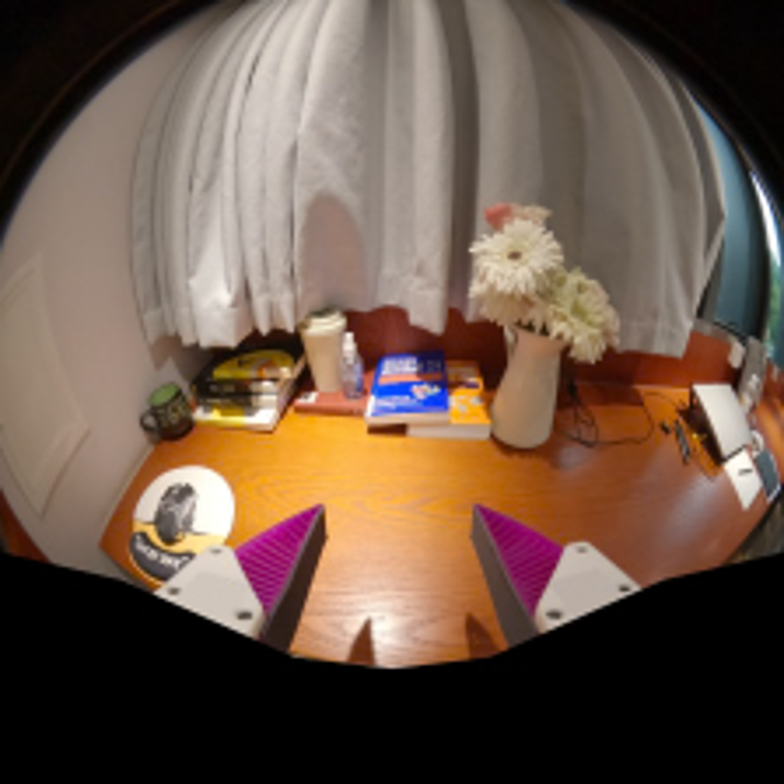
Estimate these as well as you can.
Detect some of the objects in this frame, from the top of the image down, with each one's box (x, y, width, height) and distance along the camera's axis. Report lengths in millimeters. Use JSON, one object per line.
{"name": "white flower", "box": [511, 206, 39, 18], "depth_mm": 337}
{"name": "white flower", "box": [546, 270, 74, 94], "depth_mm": 337}
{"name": "white flower", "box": [469, 287, 67, 39], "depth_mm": 389}
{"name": "white paper cup", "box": [298, 308, 48, 84], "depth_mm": 541}
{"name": "white vase", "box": [490, 329, 77, 119], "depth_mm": 482}
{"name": "clear plastic bottle", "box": [343, 332, 21, 67], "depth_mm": 556}
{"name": "blue book", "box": [364, 350, 88, 77], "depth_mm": 585}
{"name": "orange book", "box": [406, 360, 84, 81], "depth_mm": 584}
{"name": "red book", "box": [290, 371, 84, 45], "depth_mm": 610}
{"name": "black cable", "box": [553, 378, 101, 70], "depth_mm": 575}
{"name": "dark green mug", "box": [140, 382, 52, 59], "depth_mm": 501}
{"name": "round mouse pad", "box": [130, 466, 104, 118], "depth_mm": 396}

